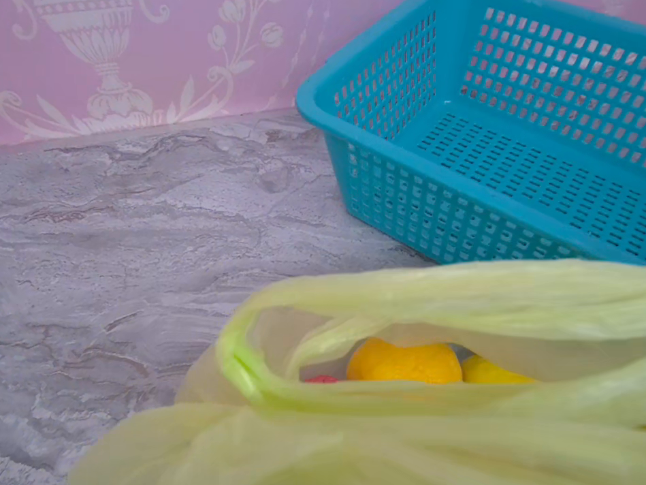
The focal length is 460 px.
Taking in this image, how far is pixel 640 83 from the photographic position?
40.8 cm

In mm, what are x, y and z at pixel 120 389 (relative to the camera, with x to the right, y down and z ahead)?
(-137, 92, 299)

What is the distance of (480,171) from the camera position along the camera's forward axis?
44.2 cm

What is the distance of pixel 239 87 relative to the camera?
503 millimetres

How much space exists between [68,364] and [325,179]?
0.256m

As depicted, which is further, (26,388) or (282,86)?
(282,86)

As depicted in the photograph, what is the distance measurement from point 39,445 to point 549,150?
1.588ft

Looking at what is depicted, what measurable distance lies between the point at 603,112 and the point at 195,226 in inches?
14.87

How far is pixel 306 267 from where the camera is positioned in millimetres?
369

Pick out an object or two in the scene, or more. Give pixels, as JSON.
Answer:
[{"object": "fruit", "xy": [401, 362]}]

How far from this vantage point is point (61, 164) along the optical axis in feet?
1.443

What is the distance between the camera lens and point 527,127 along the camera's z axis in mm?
473

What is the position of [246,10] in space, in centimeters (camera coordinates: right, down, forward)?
(-7.4, -20.4, 45.1)

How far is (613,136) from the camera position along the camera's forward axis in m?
0.435

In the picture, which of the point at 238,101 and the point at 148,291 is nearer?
the point at 148,291

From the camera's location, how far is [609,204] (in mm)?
416

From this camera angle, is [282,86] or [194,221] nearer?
[194,221]

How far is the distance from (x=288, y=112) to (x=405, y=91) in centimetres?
12.6
